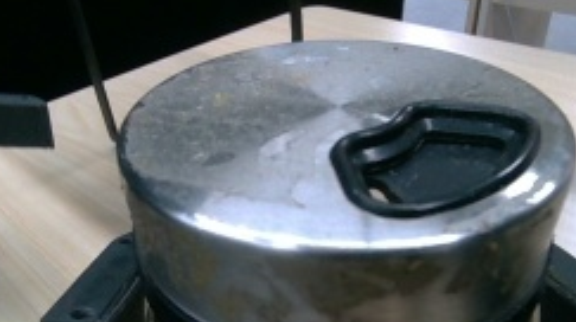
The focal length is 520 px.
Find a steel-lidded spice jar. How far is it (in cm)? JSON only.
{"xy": [347, 169], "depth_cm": 6.1}
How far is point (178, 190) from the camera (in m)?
0.060
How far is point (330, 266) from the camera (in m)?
0.054
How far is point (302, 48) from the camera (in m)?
0.091
